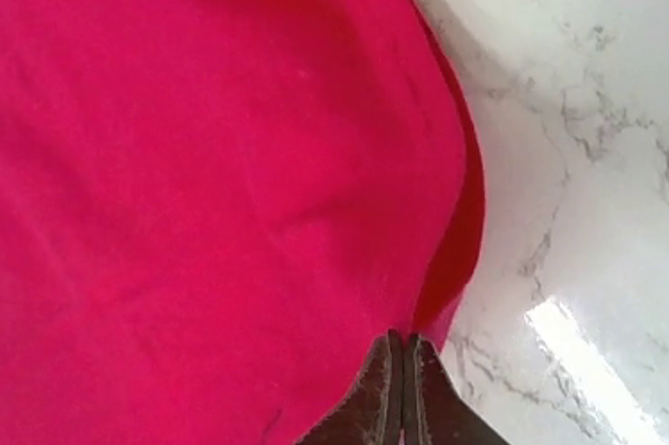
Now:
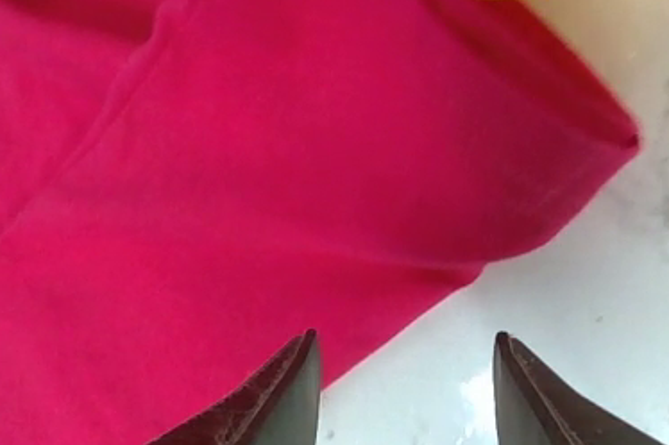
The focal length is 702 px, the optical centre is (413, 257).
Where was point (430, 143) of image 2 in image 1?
out of view
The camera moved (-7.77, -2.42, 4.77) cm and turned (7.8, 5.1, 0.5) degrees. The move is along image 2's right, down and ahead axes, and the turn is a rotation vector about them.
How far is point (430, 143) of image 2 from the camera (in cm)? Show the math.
Match in image 1: out of view, so can't triangulate
Estimated depth ≈ 17.9 cm
